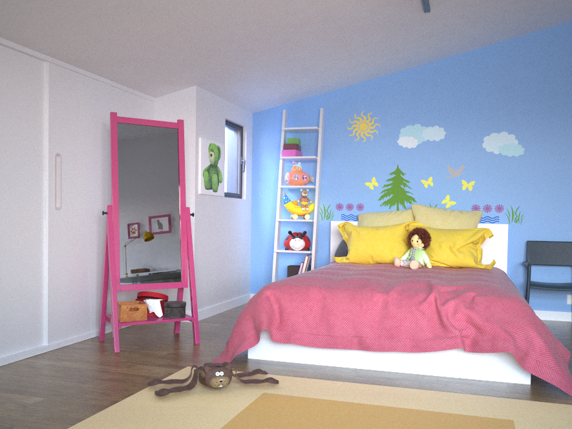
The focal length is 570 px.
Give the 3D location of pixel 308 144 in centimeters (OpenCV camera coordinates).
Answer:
(22, -66, 546)

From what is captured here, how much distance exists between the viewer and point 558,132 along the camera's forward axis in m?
4.79

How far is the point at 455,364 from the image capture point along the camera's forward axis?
298cm

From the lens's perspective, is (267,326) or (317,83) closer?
(267,326)

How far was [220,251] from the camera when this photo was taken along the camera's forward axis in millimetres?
4934

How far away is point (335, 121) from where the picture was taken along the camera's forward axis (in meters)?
5.38

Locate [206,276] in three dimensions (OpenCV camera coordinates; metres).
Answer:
(-0.65, 0.51, 4.69)

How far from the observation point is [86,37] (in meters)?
3.30

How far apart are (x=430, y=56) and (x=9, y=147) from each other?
3426 mm

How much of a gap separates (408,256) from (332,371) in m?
1.60

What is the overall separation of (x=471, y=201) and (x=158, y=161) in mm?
2745

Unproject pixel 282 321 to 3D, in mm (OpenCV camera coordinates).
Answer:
(-22, 605, 3215)

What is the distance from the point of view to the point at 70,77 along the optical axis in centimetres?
364

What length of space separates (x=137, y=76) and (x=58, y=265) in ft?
4.66

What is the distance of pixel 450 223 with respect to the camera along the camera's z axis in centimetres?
471

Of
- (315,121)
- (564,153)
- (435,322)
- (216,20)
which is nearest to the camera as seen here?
(435,322)

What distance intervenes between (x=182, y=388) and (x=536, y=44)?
410 cm

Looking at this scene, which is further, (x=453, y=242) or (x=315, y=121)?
(x=315, y=121)

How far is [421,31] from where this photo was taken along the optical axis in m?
4.30

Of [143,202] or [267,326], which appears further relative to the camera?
[143,202]

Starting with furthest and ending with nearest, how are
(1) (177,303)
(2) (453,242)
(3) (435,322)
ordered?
(2) (453,242)
(1) (177,303)
(3) (435,322)

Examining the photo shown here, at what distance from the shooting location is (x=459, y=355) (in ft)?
9.76

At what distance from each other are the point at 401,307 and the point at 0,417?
1962 millimetres
